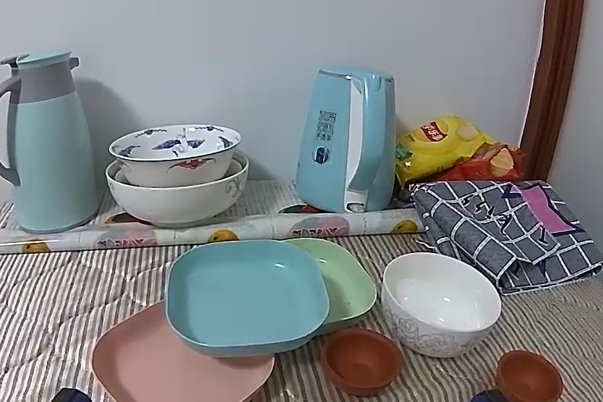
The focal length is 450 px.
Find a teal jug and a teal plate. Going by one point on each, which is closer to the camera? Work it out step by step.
Teal jug: pixel (50, 169), depth: about 51.4 cm
Teal plate: pixel (238, 297), depth: about 42.2 cm
Comparison: 42.2 < 51.4
Answer: teal plate
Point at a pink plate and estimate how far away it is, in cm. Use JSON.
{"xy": [174, 391], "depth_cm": 36.7}
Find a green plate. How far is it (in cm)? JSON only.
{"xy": [351, 290], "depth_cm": 48.6}
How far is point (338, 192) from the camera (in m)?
0.604
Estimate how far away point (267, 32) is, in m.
0.607
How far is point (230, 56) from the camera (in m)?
0.618
